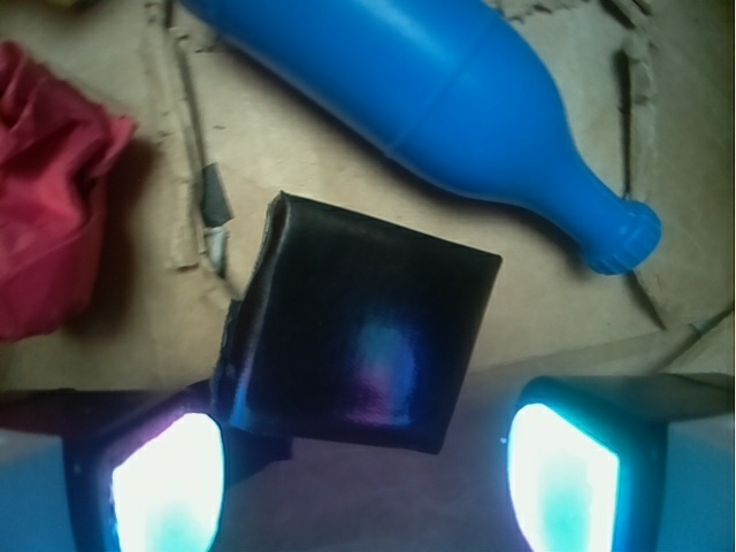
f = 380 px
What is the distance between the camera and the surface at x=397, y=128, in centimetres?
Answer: 6.7 cm
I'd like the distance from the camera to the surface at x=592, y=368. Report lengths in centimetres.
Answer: 9.1 cm
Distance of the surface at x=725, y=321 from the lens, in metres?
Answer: 0.086 m
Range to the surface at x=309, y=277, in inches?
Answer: 2.5 in
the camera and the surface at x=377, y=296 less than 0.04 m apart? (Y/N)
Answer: N
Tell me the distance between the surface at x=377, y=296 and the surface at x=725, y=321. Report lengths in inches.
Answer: 3.6 in
